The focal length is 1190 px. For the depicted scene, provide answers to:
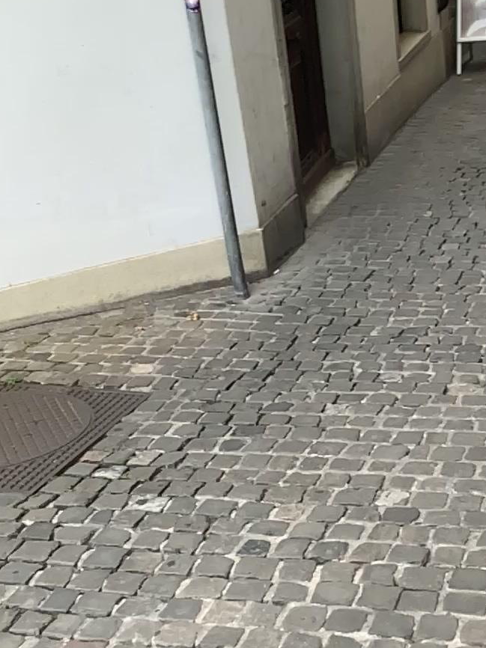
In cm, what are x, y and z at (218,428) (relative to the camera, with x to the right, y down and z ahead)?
(-8, 33, 381)

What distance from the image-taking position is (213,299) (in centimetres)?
505

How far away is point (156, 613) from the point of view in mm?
2785

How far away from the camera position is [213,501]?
3309 millimetres

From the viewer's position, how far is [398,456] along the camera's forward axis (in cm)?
344

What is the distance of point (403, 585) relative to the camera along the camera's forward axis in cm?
276

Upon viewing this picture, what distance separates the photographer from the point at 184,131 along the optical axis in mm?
5052

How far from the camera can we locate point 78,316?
5.03 metres

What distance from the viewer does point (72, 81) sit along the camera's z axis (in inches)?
190

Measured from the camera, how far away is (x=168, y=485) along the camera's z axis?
3.45m

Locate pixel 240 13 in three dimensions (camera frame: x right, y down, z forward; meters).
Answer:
(0.00, -1.29, 5.11)
